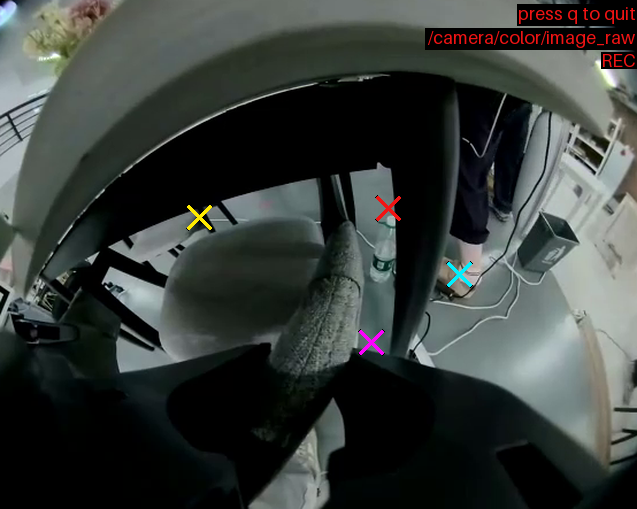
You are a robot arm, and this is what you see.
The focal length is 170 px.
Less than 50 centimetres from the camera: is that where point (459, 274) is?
no
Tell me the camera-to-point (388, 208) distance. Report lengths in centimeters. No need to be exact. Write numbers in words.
one hundred ten centimetres
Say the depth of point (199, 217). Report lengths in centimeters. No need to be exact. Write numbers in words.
fifty-seven centimetres
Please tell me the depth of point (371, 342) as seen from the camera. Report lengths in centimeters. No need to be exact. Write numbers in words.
sixty-four centimetres
